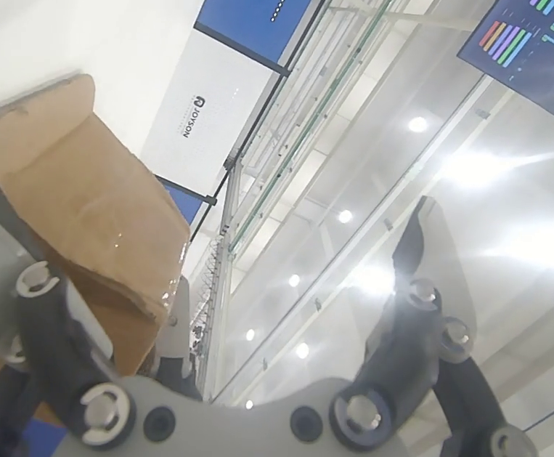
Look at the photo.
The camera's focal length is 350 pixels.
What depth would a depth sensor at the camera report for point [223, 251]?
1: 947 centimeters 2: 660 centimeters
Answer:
2: 660 centimeters
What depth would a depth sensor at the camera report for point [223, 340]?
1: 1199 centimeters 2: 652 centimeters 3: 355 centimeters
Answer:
2: 652 centimeters
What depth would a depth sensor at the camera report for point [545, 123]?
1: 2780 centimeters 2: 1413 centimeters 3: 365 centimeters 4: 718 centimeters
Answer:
3: 365 centimeters
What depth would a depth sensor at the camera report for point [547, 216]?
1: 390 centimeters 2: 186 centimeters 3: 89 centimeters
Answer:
1: 390 centimeters
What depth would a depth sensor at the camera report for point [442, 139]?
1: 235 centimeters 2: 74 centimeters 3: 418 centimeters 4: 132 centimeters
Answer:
3: 418 centimeters
